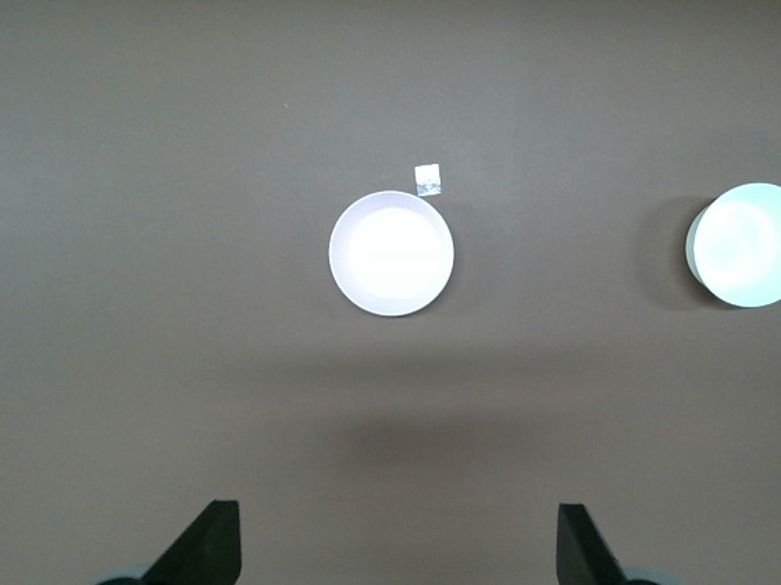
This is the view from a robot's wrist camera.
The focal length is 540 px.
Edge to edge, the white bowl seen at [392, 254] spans 12 centimetres.
